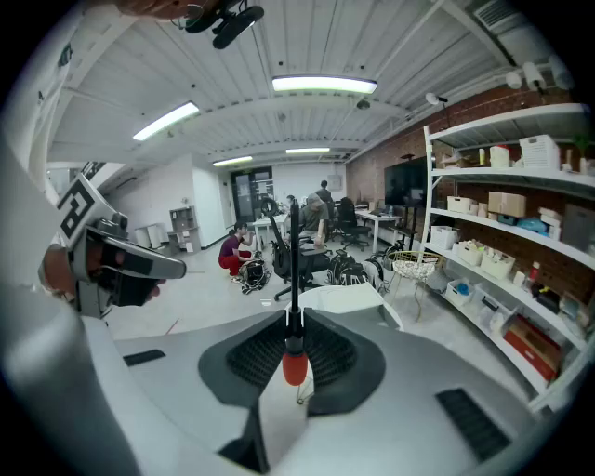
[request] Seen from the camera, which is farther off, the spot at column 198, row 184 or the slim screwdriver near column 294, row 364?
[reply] the spot at column 198, row 184
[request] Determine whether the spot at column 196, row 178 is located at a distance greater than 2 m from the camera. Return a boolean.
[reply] true
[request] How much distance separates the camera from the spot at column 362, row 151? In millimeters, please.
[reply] 3319 mm
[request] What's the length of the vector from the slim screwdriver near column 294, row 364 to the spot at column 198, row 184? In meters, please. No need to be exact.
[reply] 4.32 m
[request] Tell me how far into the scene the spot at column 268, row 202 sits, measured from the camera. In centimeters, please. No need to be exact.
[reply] 127 cm
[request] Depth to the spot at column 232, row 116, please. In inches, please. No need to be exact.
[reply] 74 in
